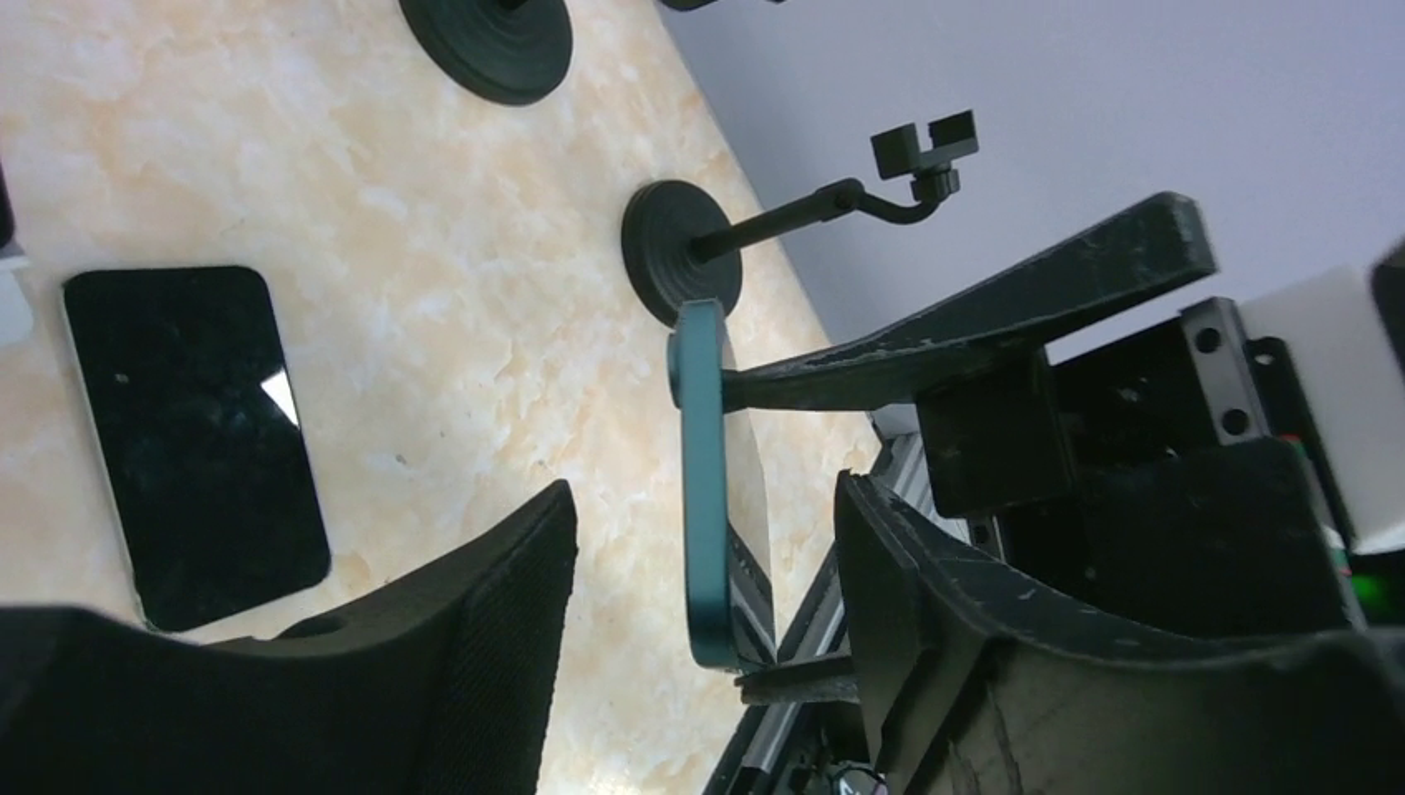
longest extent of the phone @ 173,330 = 14.4cm
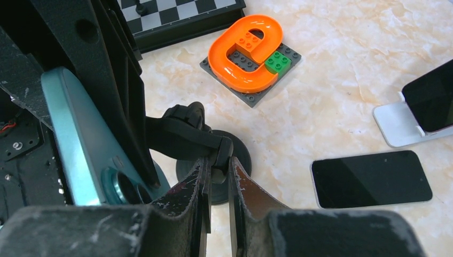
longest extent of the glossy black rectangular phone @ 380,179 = 14.6cm
